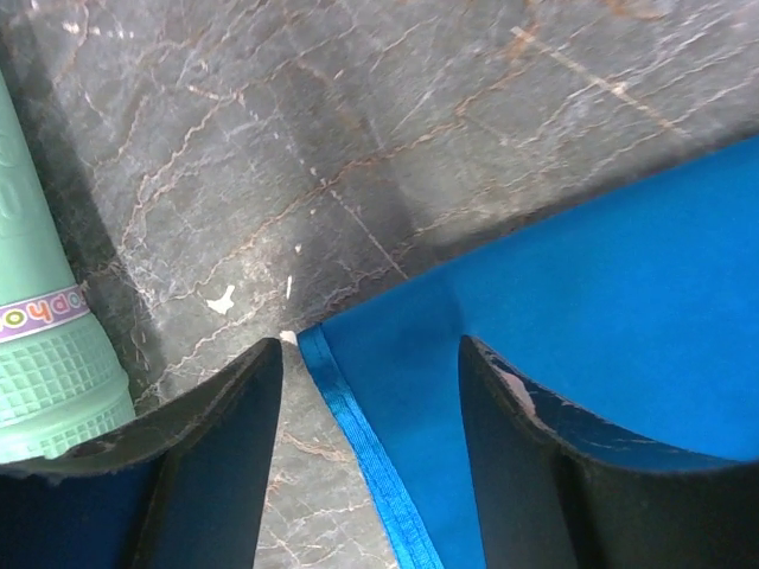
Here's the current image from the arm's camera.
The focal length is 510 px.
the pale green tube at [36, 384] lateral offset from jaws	left by 3.4 in
